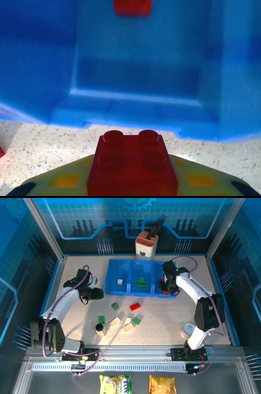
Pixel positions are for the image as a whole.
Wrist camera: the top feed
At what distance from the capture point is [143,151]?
0.07 m

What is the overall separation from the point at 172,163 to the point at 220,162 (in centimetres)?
15.1

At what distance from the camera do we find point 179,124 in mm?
131

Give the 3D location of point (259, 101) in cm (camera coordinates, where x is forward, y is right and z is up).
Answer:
(9.1, 6.7, -0.2)

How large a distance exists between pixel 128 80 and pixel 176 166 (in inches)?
4.52

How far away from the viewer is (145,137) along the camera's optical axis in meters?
0.08

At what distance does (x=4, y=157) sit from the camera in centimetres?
20.7

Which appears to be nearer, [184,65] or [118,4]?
[118,4]

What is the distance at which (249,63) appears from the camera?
10.1cm

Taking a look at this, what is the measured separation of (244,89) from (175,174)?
7.1cm

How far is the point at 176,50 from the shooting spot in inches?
6.66

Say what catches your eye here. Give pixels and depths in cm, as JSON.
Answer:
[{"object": "close red brick", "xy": [132, 169], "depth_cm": 6.6}]

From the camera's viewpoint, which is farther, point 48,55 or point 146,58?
point 146,58

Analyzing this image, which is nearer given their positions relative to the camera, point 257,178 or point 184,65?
point 184,65

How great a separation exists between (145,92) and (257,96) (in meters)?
0.10

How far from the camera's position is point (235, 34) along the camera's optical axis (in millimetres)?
119

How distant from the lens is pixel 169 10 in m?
0.16

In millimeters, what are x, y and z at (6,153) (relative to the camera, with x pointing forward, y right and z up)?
(206, -149, -67)
